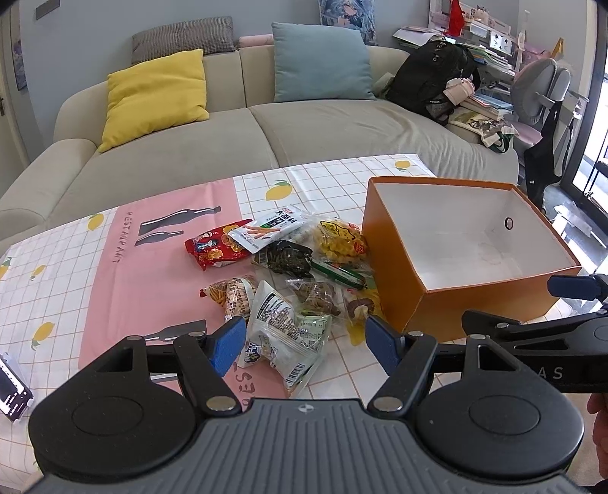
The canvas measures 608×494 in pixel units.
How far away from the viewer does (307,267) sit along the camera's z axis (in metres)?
0.410

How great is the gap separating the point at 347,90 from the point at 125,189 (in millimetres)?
968

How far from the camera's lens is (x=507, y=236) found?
452 mm

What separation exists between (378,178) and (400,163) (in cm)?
34.9

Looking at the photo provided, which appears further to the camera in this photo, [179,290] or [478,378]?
[179,290]

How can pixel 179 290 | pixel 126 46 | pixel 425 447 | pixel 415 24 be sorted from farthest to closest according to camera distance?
pixel 415 24, pixel 126 46, pixel 179 290, pixel 425 447

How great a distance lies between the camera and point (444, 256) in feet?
1.443

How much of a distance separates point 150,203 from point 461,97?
1183mm

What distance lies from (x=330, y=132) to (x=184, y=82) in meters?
0.629

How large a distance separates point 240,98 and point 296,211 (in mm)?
924

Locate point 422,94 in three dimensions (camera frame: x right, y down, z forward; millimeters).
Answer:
(491, -661, 975)

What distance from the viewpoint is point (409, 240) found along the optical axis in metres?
0.465

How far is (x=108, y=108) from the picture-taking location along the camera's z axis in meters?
0.856

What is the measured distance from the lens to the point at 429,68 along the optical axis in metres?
0.924

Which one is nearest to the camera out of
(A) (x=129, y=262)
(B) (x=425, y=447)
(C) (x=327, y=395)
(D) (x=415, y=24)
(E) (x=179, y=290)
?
(B) (x=425, y=447)

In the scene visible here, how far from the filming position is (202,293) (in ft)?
1.167

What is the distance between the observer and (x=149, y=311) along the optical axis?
0.365 metres

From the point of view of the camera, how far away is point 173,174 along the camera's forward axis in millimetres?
660

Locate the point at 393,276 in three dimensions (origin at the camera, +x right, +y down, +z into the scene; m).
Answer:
(0.104, 0.028, 0.324)

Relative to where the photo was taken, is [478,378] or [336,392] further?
[336,392]

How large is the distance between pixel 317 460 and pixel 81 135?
148.5 cm

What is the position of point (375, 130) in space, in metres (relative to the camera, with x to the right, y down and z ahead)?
(0.225, -0.395, 0.830)
